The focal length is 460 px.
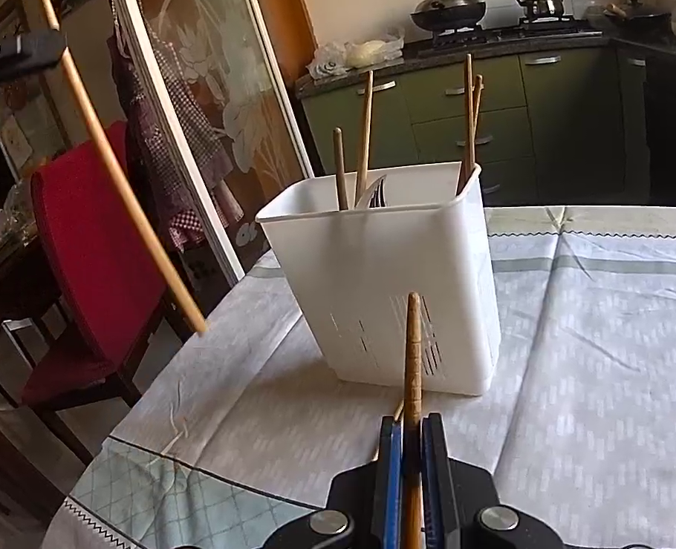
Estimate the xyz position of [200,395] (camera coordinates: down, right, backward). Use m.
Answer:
(0.116, -0.139, -0.428)

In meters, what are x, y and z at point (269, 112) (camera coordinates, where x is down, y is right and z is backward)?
(-0.579, -0.255, -1.556)

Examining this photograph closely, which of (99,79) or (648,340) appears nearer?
(648,340)

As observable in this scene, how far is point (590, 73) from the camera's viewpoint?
145.9 cm

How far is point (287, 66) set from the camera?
179.1 centimetres

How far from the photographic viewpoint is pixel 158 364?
1.93 m

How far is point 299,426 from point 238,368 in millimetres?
120

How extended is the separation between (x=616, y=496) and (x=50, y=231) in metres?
1.11

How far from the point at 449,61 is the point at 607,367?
5.181 feet

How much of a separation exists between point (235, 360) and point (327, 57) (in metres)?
1.76

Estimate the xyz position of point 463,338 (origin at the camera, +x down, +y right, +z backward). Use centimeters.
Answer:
(4.1, 8.0, -28.4)

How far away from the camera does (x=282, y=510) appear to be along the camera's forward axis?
0.29 meters

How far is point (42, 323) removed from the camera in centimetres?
199.2

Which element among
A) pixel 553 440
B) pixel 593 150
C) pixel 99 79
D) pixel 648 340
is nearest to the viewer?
pixel 553 440

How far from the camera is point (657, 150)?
1.25 meters

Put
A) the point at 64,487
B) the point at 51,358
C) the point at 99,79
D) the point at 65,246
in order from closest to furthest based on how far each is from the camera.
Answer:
the point at 65,246
the point at 51,358
the point at 64,487
the point at 99,79

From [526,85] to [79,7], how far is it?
2.57 m

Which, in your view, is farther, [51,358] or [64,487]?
[64,487]

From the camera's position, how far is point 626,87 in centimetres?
138.0

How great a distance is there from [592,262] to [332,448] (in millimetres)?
300

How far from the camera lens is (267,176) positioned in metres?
1.46

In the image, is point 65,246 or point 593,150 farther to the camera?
point 593,150

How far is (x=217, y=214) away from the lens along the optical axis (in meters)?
1.19
